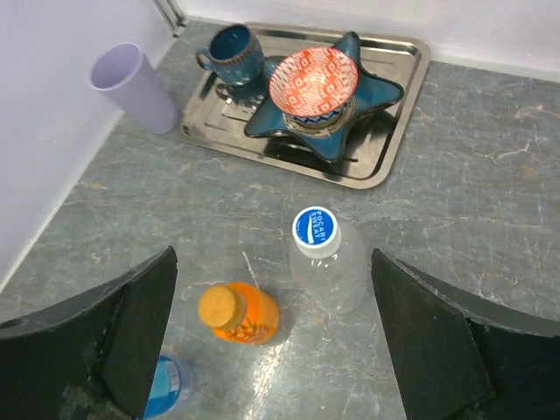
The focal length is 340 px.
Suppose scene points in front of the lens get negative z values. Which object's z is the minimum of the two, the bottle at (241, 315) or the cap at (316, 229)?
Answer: the bottle
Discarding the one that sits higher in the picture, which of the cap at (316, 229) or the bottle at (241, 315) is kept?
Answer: the bottle
